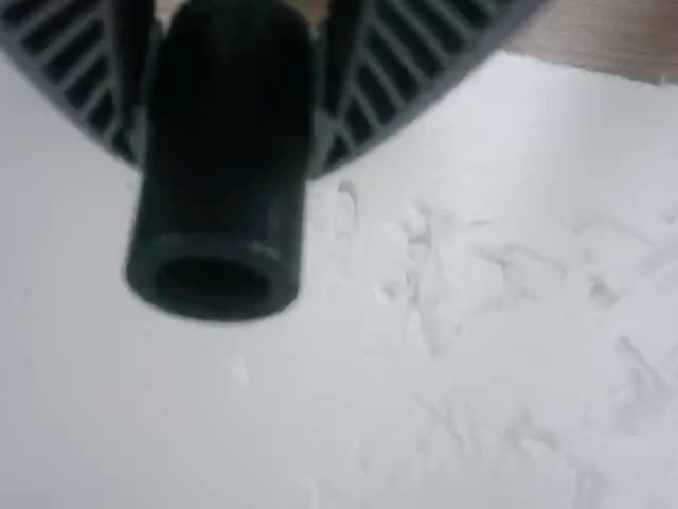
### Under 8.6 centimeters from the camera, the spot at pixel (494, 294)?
no

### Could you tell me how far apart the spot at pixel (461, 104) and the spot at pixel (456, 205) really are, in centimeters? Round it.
4 centimeters

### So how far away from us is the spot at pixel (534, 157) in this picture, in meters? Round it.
0.19 meters

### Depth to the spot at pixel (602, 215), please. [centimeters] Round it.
20 centimeters

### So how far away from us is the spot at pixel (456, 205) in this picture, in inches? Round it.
8 inches

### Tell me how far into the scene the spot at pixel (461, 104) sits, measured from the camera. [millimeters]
187 millimeters

